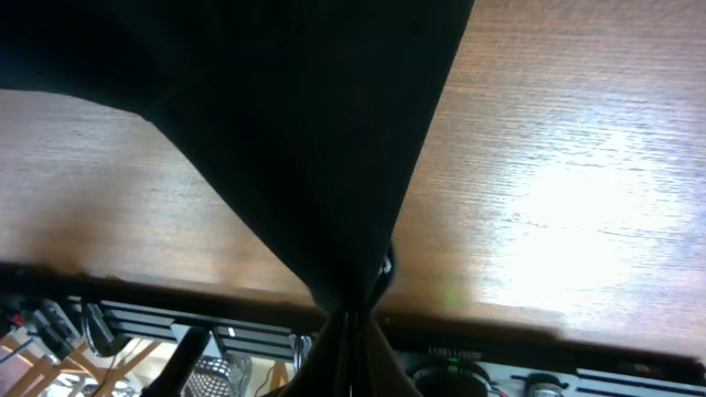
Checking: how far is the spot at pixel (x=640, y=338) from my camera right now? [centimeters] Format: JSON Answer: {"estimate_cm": 28.1}
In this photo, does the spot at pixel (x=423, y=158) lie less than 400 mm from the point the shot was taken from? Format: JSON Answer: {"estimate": true}
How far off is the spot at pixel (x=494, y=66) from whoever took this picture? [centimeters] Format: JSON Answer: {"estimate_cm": 19.2}
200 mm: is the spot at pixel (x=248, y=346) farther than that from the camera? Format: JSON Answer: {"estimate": true}
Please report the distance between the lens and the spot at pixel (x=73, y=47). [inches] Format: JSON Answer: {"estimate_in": 9.1}
